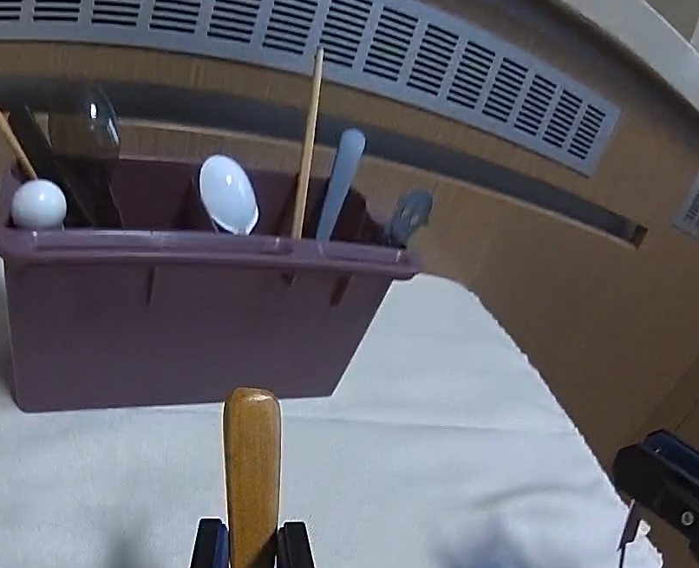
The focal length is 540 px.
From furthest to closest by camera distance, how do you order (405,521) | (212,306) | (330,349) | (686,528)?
(330,349) > (405,521) > (212,306) > (686,528)

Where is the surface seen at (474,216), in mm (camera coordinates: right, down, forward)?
(116, -65, 483)

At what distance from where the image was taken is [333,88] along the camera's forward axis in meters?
0.370

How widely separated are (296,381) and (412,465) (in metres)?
0.081

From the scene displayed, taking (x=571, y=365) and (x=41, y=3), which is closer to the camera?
(x=41, y=3)

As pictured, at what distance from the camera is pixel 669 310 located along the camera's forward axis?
2.326 ft

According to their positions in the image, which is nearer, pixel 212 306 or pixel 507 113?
pixel 212 306

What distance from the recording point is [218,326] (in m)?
0.237

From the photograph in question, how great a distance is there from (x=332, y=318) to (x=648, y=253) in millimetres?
526

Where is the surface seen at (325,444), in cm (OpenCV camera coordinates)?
(-1.2, 8.5, 27.5)

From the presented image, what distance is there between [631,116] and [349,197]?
1.189 ft

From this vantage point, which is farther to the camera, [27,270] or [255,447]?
[27,270]

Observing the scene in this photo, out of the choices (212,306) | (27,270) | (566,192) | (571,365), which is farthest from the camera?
(571,365)

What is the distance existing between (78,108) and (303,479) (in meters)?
0.209

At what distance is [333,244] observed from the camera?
0.236m

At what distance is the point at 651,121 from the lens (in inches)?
19.27

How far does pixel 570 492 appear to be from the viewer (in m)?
0.319

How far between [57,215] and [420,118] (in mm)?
302

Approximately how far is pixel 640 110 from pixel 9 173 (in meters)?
0.545

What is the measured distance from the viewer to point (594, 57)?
42.4cm

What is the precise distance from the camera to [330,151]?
405mm

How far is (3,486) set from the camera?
0.179 meters

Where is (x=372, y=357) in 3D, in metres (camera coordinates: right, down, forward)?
(0.016, 0.049, 0.358)
